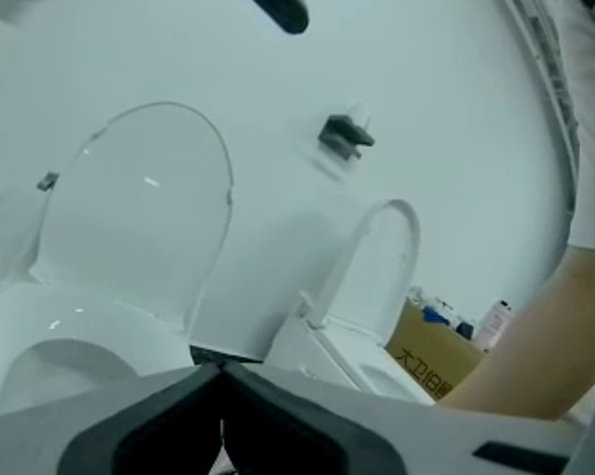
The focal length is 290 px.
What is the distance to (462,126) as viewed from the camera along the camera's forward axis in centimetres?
142.8

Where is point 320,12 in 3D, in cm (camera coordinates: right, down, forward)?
(12.3, -76.6, 85.9)

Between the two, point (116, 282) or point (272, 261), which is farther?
point (272, 261)

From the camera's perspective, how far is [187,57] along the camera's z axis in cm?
69.8

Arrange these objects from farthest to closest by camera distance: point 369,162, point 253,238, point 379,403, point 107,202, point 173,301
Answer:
point 369,162 > point 253,238 > point 173,301 > point 107,202 > point 379,403

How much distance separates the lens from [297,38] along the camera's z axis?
33.52 inches

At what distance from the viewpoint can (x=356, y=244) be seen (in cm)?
99.3

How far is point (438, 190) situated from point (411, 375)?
2.933ft

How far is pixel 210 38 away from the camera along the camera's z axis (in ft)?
2.33

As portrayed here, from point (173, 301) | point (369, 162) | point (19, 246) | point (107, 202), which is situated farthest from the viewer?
point (369, 162)

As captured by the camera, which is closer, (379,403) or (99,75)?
(379,403)

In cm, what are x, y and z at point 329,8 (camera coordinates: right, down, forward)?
(16.0, -79.2, 87.1)

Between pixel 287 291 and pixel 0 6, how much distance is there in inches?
54.96

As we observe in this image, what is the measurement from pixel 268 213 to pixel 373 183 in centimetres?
48.8

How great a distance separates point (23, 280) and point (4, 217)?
46.2 cm

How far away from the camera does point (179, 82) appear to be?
712 millimetres

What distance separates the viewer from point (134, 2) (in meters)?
0.56

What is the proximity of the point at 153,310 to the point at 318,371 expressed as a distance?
1.856 feet

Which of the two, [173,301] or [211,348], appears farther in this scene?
[211,348]

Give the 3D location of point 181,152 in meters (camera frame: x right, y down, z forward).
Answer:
(-0.220, -0.168, 0.512)

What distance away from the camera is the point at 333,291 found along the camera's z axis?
3.181 feet

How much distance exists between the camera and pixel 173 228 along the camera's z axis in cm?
52.4

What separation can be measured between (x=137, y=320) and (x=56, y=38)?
2.550ft
